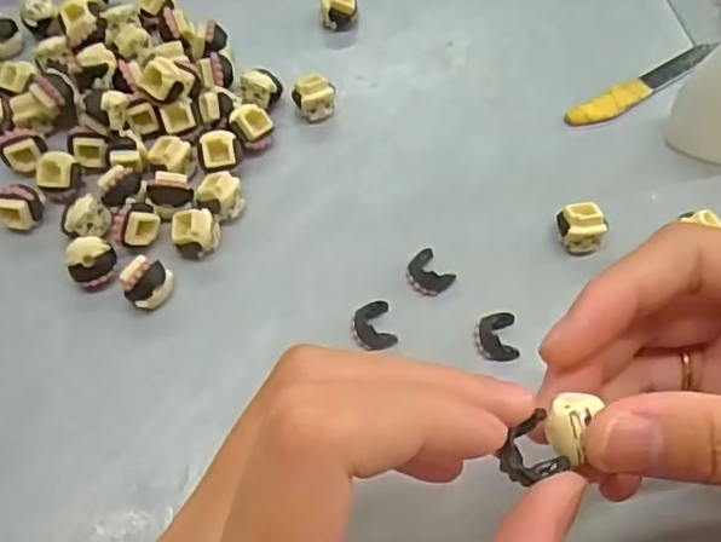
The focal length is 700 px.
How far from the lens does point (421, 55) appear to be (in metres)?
0.294

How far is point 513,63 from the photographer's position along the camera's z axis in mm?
290

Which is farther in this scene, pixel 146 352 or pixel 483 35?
pixel 483 35

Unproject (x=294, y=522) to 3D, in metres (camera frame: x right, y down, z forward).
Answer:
(-0.010, 0.039, 0.108)

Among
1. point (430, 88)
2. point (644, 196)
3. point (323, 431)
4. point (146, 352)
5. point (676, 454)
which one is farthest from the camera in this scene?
point (430, 88)

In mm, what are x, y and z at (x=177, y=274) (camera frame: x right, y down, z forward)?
(-64, 1, 245)

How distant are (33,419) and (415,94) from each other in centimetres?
18.4

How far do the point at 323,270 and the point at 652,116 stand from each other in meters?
0.144

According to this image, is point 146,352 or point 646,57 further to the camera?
point 646,57

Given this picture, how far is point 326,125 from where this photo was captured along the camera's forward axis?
278 millimetres

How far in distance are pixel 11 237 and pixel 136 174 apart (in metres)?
0.050

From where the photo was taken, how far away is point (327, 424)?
109 millimetres

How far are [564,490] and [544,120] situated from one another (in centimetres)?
17.3

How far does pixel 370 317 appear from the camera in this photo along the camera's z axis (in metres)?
0.237

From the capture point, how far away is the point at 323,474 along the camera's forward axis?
0.108 m

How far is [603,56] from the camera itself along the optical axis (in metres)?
0.290

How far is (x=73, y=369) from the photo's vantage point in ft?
0.758

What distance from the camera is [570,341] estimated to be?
16.2cm

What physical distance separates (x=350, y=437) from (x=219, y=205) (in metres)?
0.153

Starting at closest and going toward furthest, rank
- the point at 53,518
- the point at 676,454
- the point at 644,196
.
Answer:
the point at 676,454 < the point at 53,518 < the point at 644,196

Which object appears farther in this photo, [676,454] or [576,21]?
[576,21]

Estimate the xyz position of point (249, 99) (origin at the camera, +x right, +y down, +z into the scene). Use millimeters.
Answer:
(-43, -66, 272)

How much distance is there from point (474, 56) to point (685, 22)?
0.092 metres
